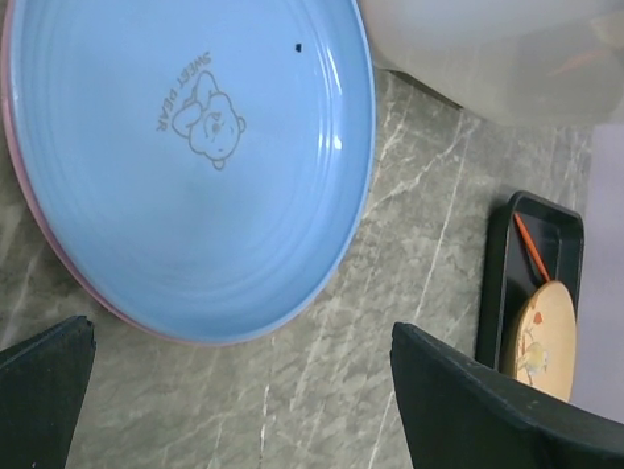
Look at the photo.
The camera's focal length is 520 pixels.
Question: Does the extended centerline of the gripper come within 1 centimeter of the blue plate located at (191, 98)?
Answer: no

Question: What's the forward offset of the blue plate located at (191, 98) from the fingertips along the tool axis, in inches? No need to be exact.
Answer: approx. 5 inches

